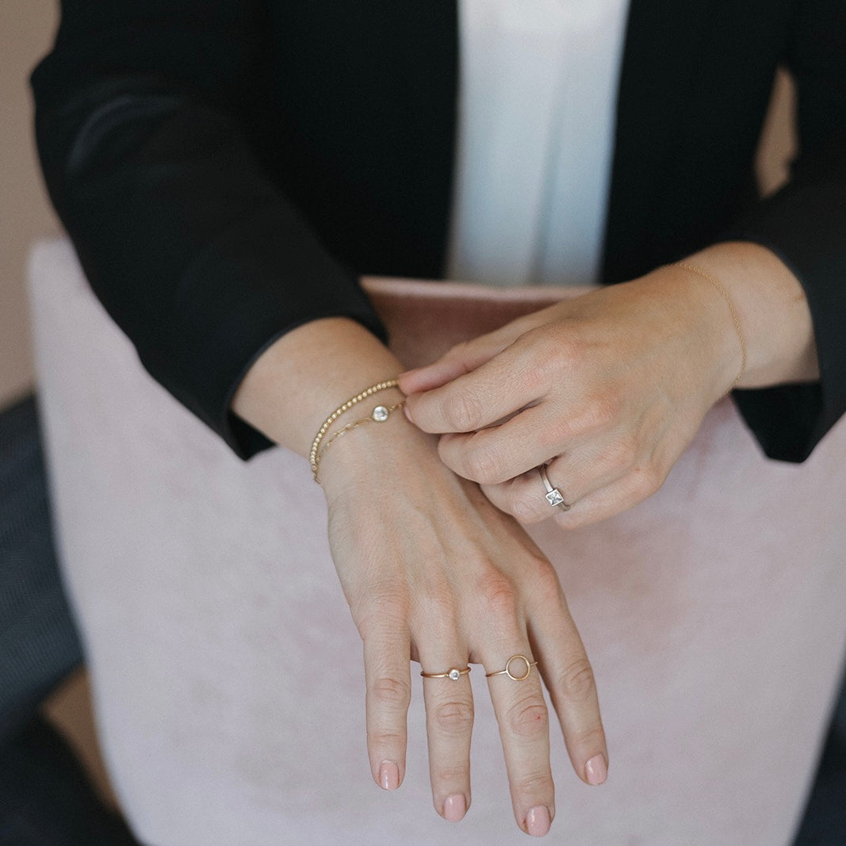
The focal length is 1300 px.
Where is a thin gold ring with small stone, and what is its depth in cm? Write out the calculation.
Location: (447, 674)
Opposite edges: (421, 675), (468, 671)
Apparent size = √((468 - 421)² + (675 - 671)²) = 47 px
Real size ≈ 1.8 cm
Depth = focal length · real size / apparent size = 1300 · 1.8 / 47 = 49.8 cm
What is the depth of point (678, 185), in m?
0.716
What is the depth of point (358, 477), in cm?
51.6
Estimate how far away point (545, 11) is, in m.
0.655
